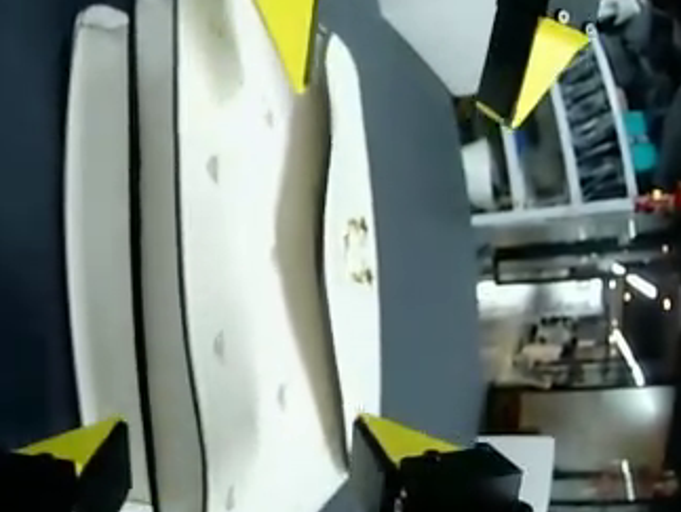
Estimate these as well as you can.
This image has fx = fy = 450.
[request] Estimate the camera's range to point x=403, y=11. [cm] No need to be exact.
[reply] Approximately 44 cm
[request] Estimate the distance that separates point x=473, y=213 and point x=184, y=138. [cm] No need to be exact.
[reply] Approximately 265 cm
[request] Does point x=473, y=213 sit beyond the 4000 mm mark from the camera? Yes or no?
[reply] No
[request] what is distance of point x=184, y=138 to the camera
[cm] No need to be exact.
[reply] Approximately 10 cm
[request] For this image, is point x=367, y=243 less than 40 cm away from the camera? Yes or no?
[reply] Yes
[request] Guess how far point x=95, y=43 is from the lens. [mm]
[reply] Approximately 132 mm
